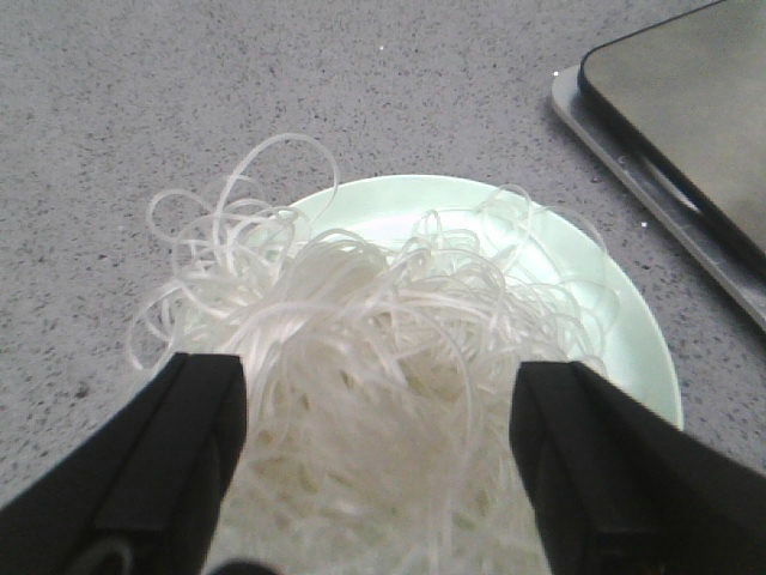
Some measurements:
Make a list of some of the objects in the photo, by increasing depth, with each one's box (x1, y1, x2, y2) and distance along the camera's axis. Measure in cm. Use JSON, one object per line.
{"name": "translucent white noodle pile", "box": [129, 134, 608, 575], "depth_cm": 16.7}
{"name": "silver laptop", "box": [553, 0, 766, 329], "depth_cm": 25.4}
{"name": "pale green plate", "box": [293, 175, 683, 428], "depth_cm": 26.3}

